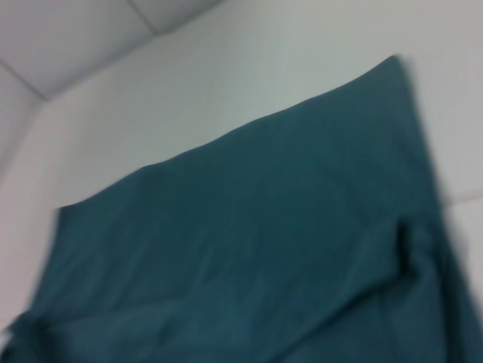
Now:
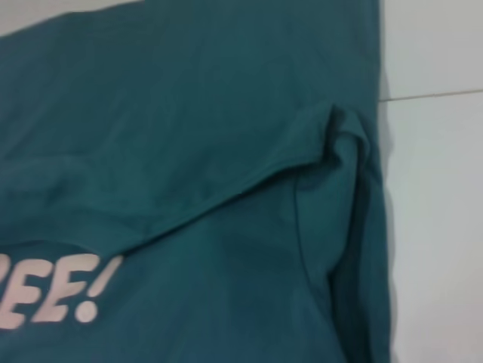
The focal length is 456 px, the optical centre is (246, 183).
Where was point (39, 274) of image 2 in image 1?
out of view
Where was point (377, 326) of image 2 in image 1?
out of view
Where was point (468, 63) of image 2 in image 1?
out of view
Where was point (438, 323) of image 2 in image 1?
out of view
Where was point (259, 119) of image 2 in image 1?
[330, 239]
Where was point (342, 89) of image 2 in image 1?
[403, 199]
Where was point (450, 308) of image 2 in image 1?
out of view
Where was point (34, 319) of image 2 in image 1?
out of view
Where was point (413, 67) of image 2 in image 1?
[468, 167]
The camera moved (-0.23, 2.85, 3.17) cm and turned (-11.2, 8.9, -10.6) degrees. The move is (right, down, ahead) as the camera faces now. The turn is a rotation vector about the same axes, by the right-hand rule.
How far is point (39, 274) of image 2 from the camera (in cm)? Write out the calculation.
Same point in image 1: out of view, so can't triangulate
Estimated depth ≈ 34.2 cm
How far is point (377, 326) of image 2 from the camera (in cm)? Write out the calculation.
Same point in image 1: out of view, so can't triangulate
Estimated depth ≈ 24.4 cm
